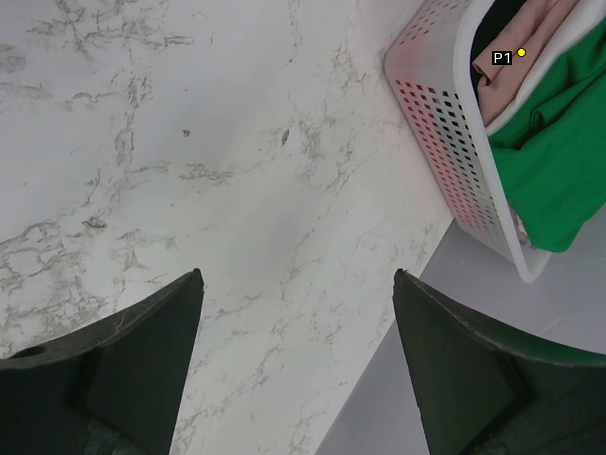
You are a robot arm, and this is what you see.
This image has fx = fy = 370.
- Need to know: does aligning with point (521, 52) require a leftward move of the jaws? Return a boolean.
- false
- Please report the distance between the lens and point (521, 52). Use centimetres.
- It's 29.2 cm away.
